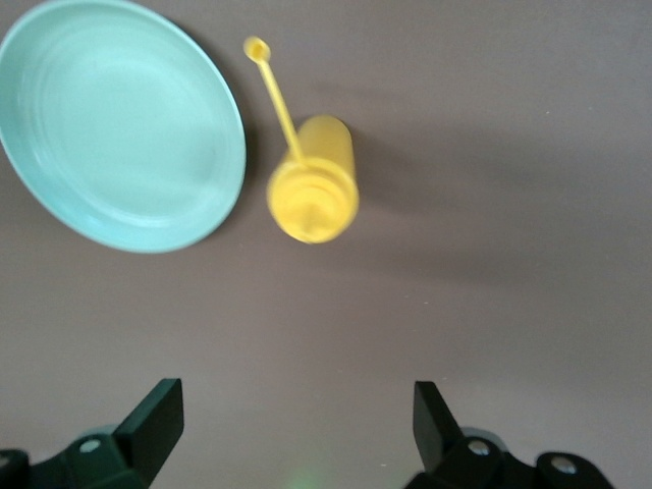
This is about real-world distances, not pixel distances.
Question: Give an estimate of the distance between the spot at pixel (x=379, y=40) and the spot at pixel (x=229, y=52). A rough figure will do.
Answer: about 5 inches

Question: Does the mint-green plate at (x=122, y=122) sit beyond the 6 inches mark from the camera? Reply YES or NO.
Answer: YES

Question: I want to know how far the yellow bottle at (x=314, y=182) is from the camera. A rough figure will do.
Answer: about 8 inches

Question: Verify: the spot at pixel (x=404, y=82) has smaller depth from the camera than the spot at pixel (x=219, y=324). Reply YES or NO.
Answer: YES

